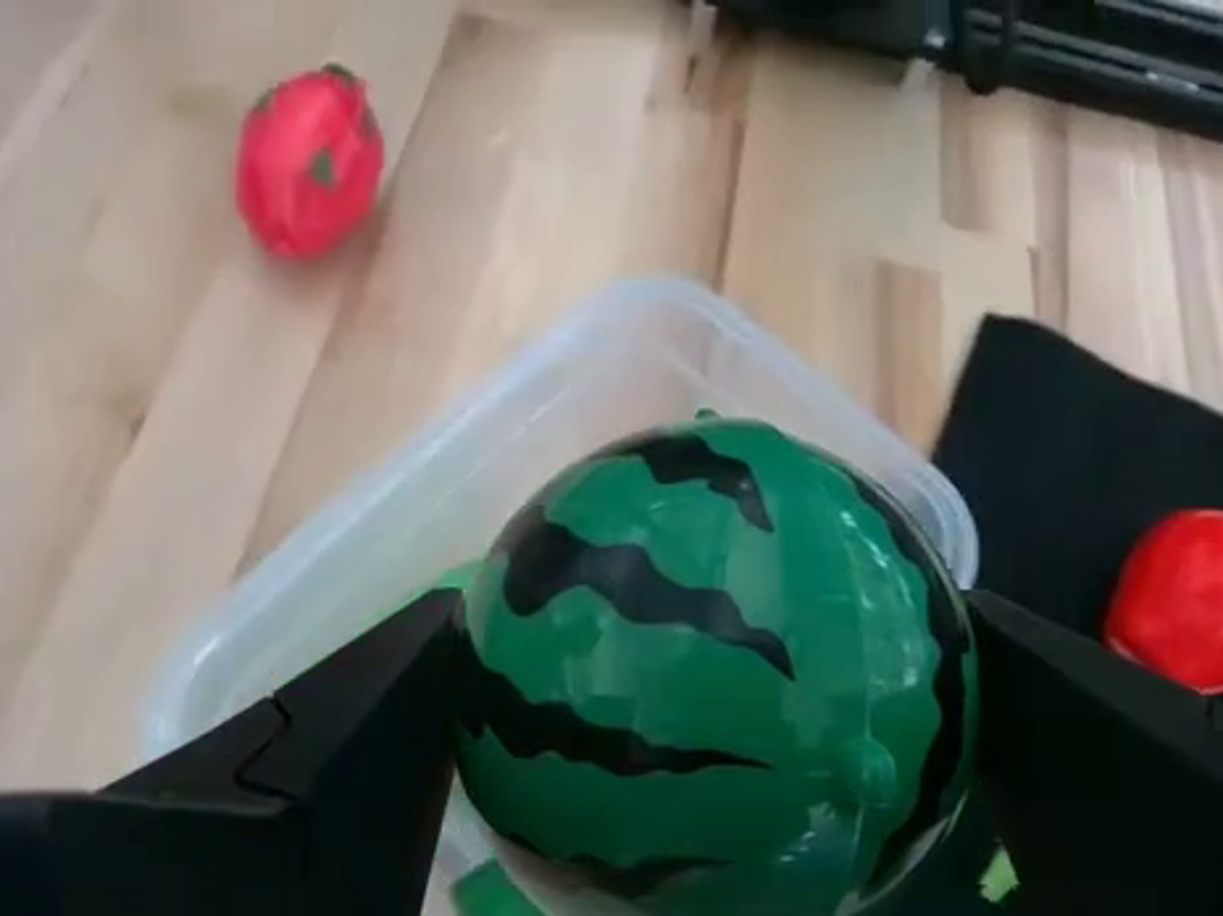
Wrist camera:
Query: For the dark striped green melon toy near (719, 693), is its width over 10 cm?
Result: No.
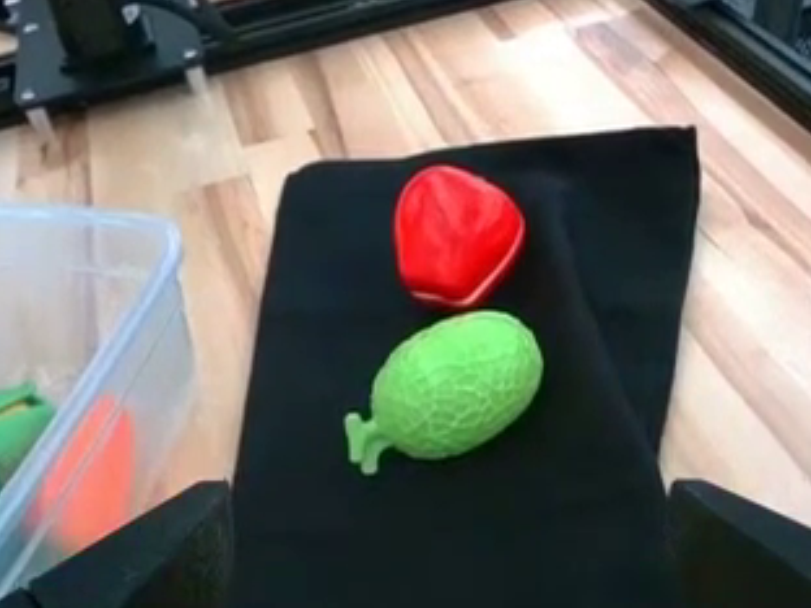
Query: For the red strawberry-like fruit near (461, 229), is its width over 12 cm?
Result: No.
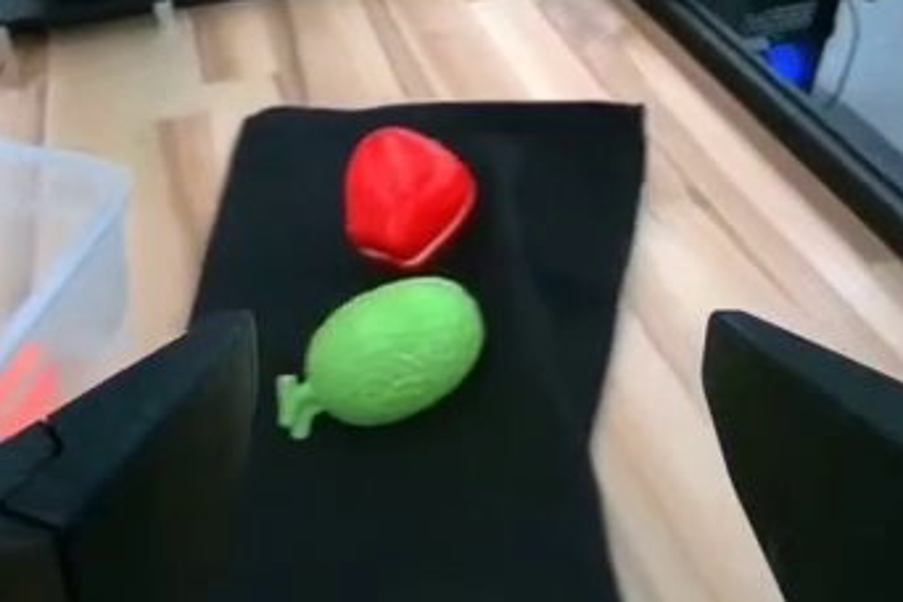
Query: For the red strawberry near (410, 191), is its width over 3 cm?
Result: Yes.
